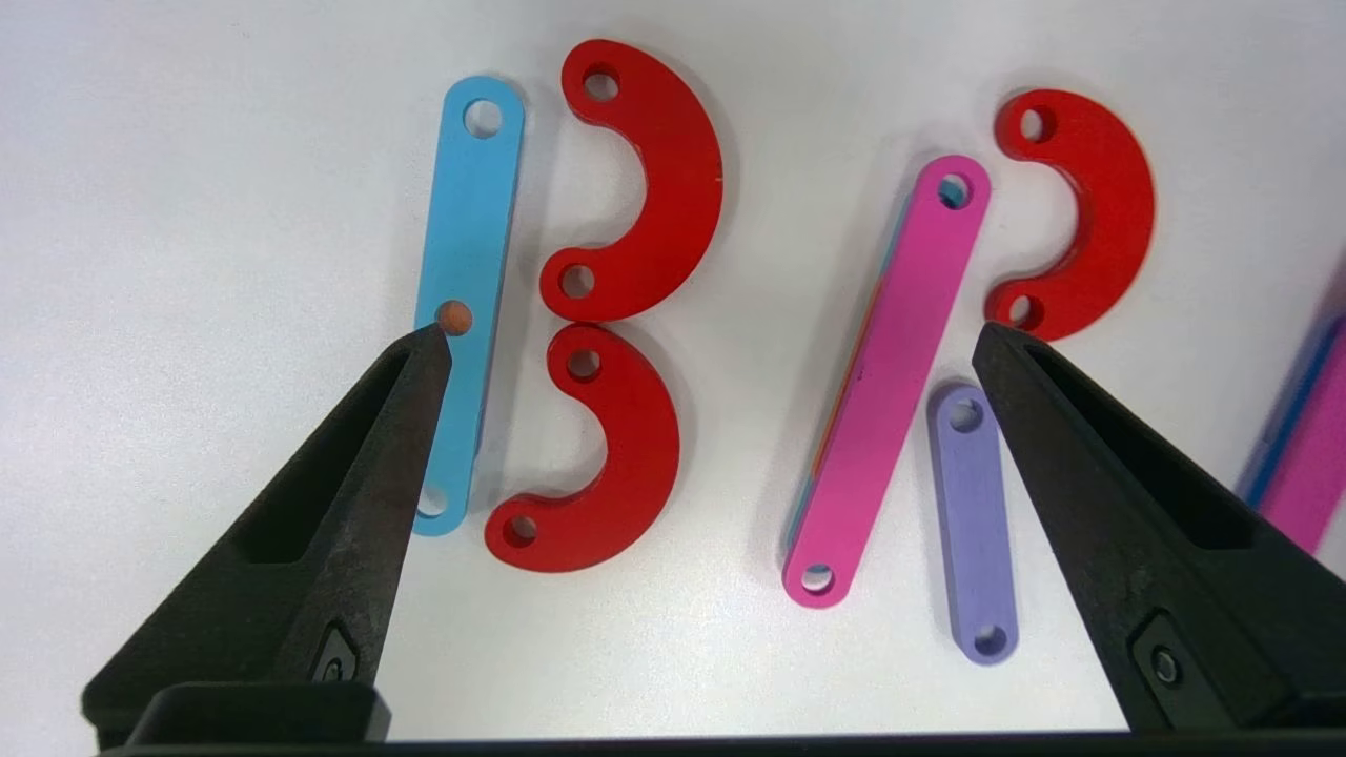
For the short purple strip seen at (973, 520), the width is 2 cm.
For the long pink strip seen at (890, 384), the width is 2 cm.
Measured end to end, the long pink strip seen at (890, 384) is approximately 13 cm.
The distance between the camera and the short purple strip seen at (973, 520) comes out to 20 cm.
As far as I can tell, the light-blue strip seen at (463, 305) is 18 cm from the camera.
